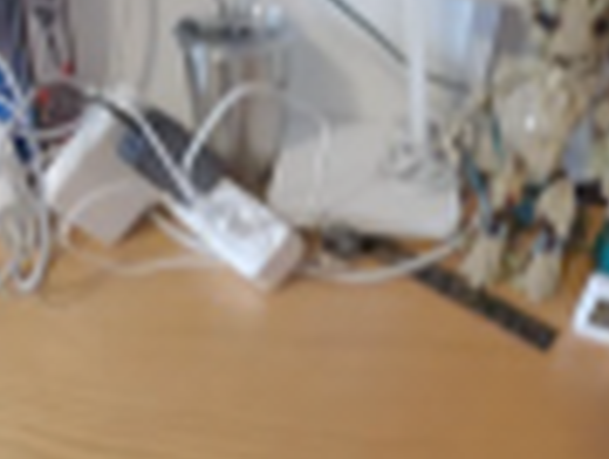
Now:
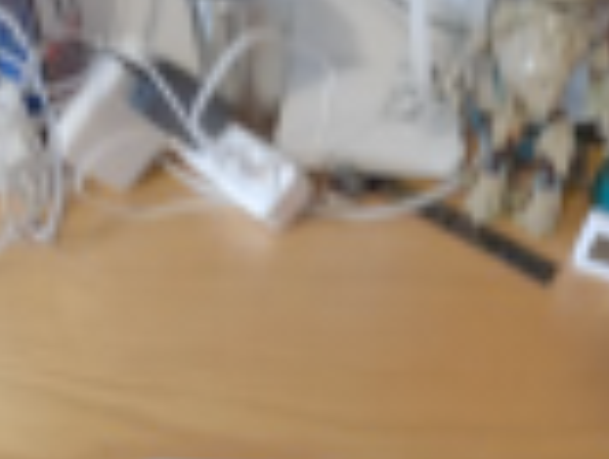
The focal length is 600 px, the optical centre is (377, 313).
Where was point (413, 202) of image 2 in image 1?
[409, 264]
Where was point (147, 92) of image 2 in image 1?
[137, 143]
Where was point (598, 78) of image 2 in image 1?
[601, 136]
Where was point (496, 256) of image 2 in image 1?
[494, 321]
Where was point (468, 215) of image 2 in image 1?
[466, 278]
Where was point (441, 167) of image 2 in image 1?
[438, 228]
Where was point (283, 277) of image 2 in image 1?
[272, 340]
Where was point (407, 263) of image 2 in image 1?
[401, 328]
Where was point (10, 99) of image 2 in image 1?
out of view
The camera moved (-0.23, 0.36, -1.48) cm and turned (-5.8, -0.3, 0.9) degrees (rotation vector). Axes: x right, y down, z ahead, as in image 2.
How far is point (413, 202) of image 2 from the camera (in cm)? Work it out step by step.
Match in image 1: (409, 264)
Lens distortion: small
Corrected for the turn = (409, 264) rotated by (5.8, 0.3, -0.9) degrees = (411, 202)
Shift in x = 411 − 413 = -2 px, too small to triangulate
Estimated depth ≈ 42.7 cm
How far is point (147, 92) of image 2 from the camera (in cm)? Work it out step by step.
Match in image 1: (137, 143)
Lens distortion: too large to triangulate
Estimated depth ≈ 35.0 cm
